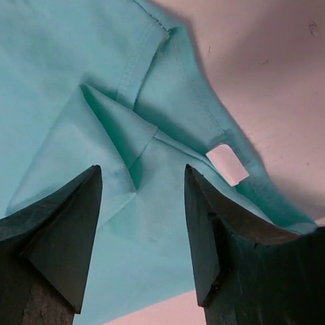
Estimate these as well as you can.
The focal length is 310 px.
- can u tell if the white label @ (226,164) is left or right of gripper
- The answer is right.
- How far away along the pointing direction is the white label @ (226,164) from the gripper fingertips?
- It's 1.1 in.
